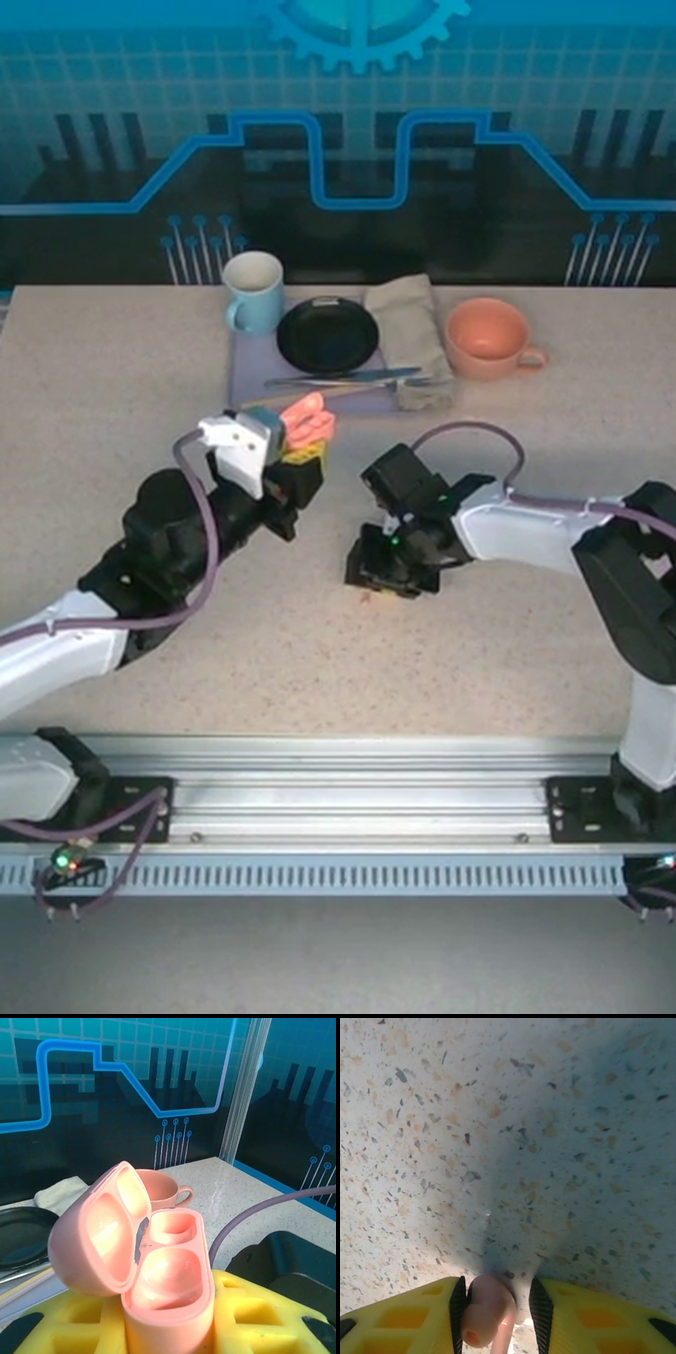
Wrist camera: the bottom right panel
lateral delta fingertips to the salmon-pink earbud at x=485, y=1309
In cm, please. 0.5 left
